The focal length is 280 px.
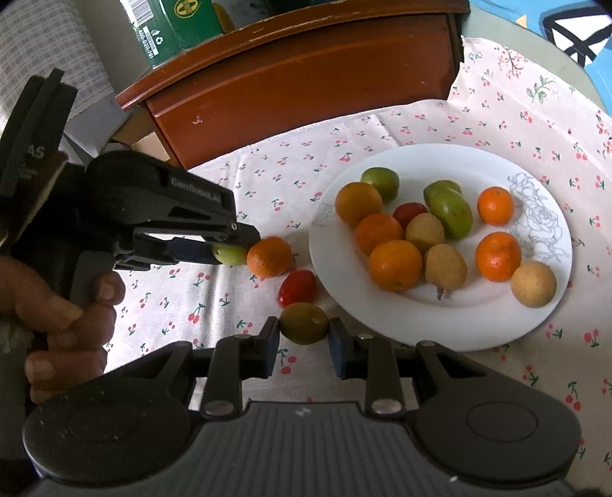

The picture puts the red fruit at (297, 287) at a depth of 19 cm.
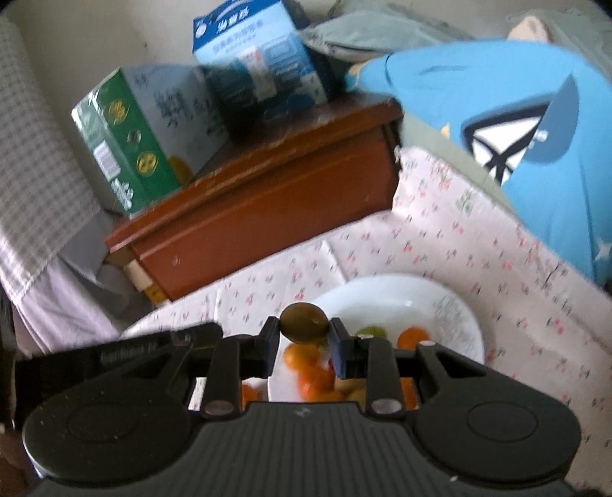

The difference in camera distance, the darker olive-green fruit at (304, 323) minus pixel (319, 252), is -29 cm.
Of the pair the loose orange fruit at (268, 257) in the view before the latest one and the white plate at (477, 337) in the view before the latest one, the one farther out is the loose orange fruit.
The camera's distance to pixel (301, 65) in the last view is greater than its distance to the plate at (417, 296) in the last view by 17 cm.
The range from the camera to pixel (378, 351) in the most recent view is 8 cm.
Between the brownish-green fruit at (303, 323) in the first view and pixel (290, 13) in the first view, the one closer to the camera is the brownish-green fruit at (303, 323) in the first view.
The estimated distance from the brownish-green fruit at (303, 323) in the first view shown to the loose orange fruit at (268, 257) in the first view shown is 8 cm.
